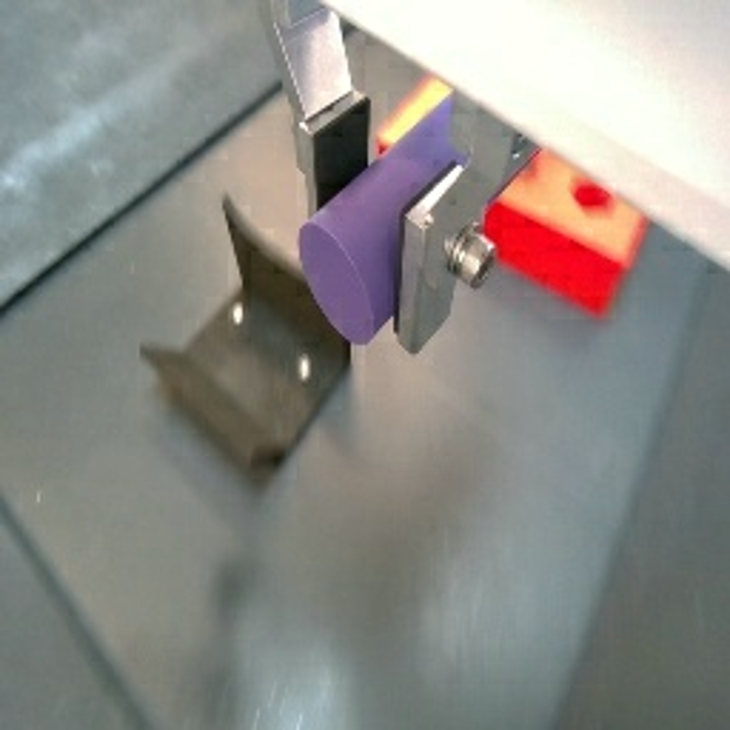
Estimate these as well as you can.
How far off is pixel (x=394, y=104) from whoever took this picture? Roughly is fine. 54 centimetres
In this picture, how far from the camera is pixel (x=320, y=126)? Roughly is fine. 13 centimetres
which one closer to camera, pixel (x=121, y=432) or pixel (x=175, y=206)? pixel (x=121, y=432)
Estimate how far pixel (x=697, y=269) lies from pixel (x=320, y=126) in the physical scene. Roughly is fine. 41 centimetres
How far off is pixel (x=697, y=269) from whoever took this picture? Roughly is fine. 39 centimetres
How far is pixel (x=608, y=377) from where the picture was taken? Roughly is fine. 34 centimetres
